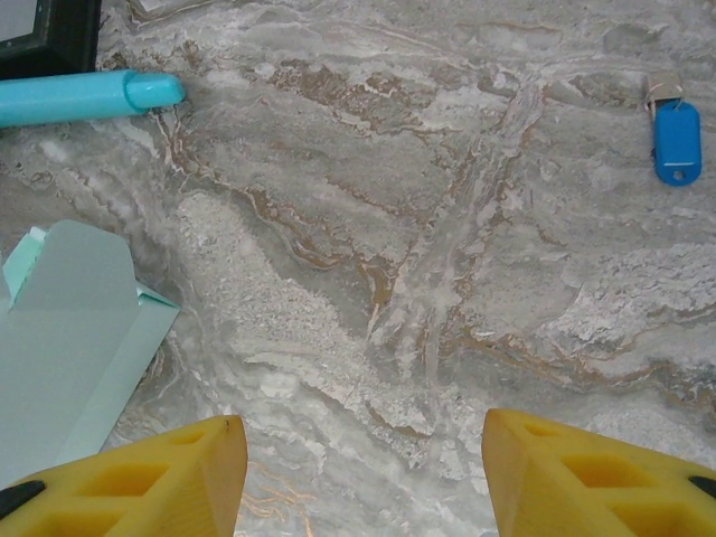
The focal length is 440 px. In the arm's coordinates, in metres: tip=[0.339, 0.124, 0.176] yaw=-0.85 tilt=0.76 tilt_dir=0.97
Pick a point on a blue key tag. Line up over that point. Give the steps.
Blue key tag: pixel (677, 140)
Where the gripper would land: (429, 412)
Error right in the picture: about 0.146 m
Error up in the picture: about 0.142 m
Picture right, in the arm's axes = (cos(yaw), sin(yaw)) = (cos(-0.85), sin(-0.85)) = (0.660, -0.751)
Picture up, in the arm's axes = (-sin(yaw), cos(yaw)) = (0.751, 0.660)
Move = error right * picture right + error up * picture up = 0.146 * (0.660, -0.751) + 0.142 * (0.751, 0.660) = (0.203, -0.016) m
New position = tip + move = (0.339, 0.124) + (0.203, -0.016) = (0.542, 0.108) m
Length of the move = sqrt(0.203^2 + (-0.016)^2) = 0.204 m
Lined up already (within 0.02 m)? 0.204 >= 0.02, so no
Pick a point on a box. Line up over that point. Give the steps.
Box: pixel (69, 352)
Where the gripper would land: (429, 412)
Error right in the picture: about -0.178 m
Error up in the picture: about 0.032 m
Picture right, in the arm's axes = (cos(yaw), sin(yaw)) = (cos(-0.85), sin(-0.85)) = (0.660, -0.751)
Picture up, in the arm's axes = (-sin(yaw), cos(yaw)) = (0.751, 0.660)
Move = error right * picture right + error up * picture up = -0.178 * (0.660, -0.751) + 0.032 * (0.751, 0.660) = (-0.093, 0.155) m
New position = tip + move = (0.339, 0.124) + (-0.093, 0.155) = (0.246, 0.279) m
Length of the move = sqrt((-0.093)^2 + 0.155^2) = 0.181 m
Lined up already (within 0.02 m)? 0.181 >= 0.02, so no
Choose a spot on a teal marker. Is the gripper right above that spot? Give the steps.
Teal marker: pixel (90, 95)
Where the gripper would land: (429, 412)
Error right in the picture: about -0.230 m
Error up in the picture: about 0.223 m
Picture right, in the arm's axes = (cos(yaw), sin(yaw)) = (cos(-0.85), sin(-0.85)) = (0.660, -0.751)
Picture up, in the arm's axes = (-sin(yaw), cos(yaw)) = (0.751, 0.660)
Move = error right * picture right + error up * picture up = -0.230 * (0.660, -0.751) + 0.223 * (0.751, 0.660) = (0.016, 0.320) m
New position = tip + move = (0.339, 0.124) + (0.016, 0.320) = (0.355, 0.444) m
Length of the move = sqrt(0.016^2 + 0.320^2) = 0.320 m
Lined up (within 0.02 m)? 0.320 >= 0.02, so no
